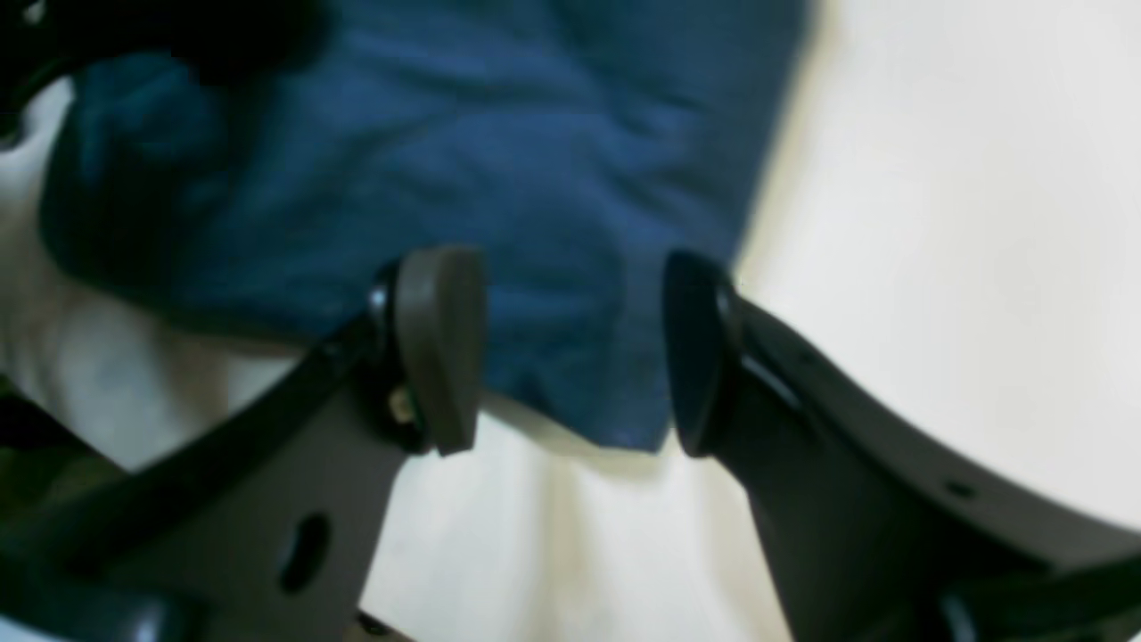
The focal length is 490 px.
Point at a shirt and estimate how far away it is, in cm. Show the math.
Pixel: (535, 179)
Opposite edges: (125, 57), (741, 232)
Apparent size = sqrt((741 - 125)^2 + (232 - 57)^2) = 640 px
Real size: about 24.2 cm
Distance from the camera = focal length * real size / apparent size = 490 * 24.2 / 640 = 18.5 cm
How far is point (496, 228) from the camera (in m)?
0.178
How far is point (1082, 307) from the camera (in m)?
0.158
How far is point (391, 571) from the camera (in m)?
0.165
